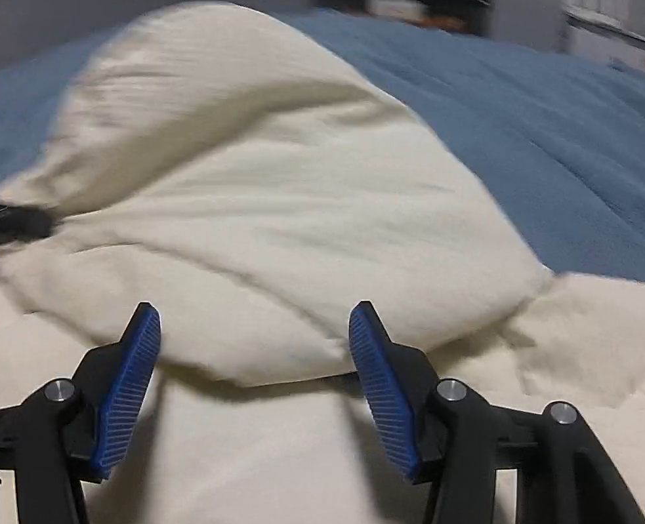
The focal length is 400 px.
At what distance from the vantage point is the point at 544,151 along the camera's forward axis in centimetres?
32.0

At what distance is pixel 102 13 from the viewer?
1.48 metres

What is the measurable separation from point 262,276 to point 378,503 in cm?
8.9

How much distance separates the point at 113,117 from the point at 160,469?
172 mm

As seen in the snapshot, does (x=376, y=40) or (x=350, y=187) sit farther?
(x=376, y=40)

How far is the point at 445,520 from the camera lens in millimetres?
50

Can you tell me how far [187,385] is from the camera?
0.438 feet

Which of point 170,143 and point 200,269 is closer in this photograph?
point 200,269

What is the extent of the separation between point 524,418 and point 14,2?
79.63 inches

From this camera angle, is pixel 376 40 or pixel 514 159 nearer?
pixel 514 159

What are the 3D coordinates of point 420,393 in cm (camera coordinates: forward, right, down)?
(8.3, 2.2, 2.9)

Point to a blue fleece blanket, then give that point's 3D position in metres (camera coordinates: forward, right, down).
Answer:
(554, 126), at (0.353, 0.248, -0.128)

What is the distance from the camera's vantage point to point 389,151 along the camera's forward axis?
0.628 feet

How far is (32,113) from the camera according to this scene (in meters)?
0.43

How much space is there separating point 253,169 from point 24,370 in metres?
0.14

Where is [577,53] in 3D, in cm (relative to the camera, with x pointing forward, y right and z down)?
(103.4, 90.4, -65.1)

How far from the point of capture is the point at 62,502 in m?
0.04

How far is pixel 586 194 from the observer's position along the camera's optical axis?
0.893 feet

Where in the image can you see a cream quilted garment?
(259, 192)
